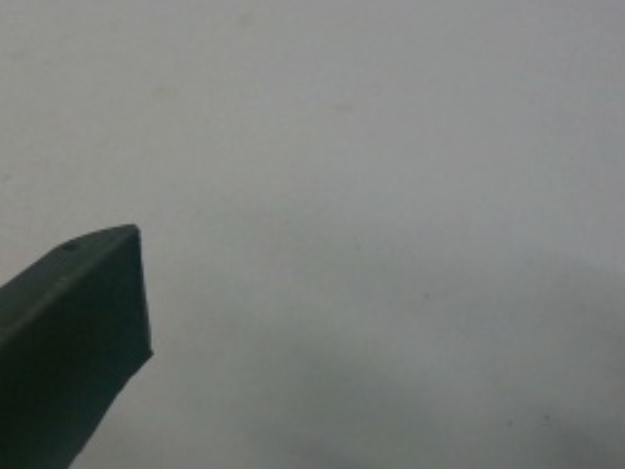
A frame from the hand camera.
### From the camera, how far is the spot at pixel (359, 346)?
4.9 inches

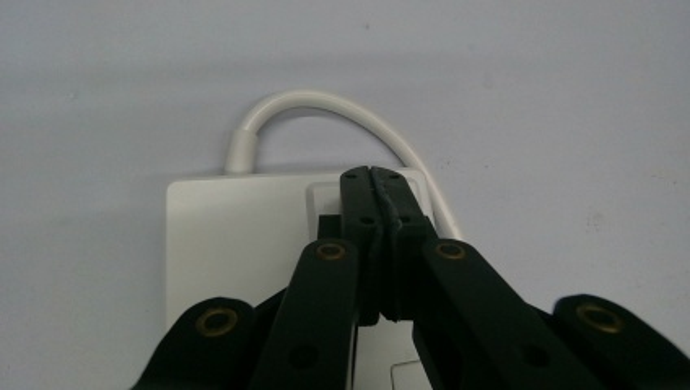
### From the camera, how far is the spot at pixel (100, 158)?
4.9 inches

